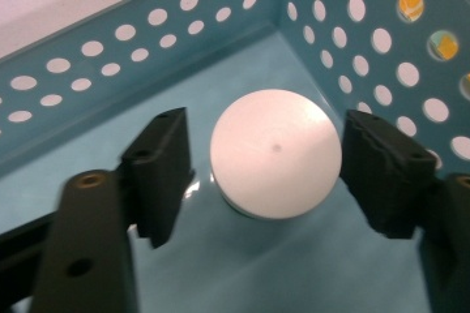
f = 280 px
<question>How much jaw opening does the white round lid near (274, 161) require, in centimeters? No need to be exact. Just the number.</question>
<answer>4</answer>
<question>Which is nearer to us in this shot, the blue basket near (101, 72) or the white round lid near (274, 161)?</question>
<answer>white round lid</answer>
